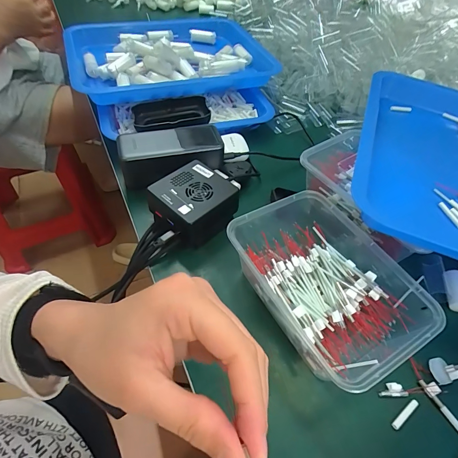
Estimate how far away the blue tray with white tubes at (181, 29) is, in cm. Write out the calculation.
Endpoints: (67, 66), (270, 53)
Physical size ≈ 36.4 cm
Size in pixels = √((270 − 67)² + (66 − 53)²) = 203 px
Focal length ≈ 310 px
Distance = focal length × physical size / size in pixels = 310 × 36.4 / 203 = 55.6 cm
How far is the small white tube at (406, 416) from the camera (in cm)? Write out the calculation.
Endpoints: (416, 400), (393, 429)
Physical size ≈ 3.0 cm
Size in pixels = √((416 − 393)² + (429 − 400)²) = 37 px
Distance = focal length × physical size / size in pixels = 310 × 3.0 / 37 = 25.1 cm
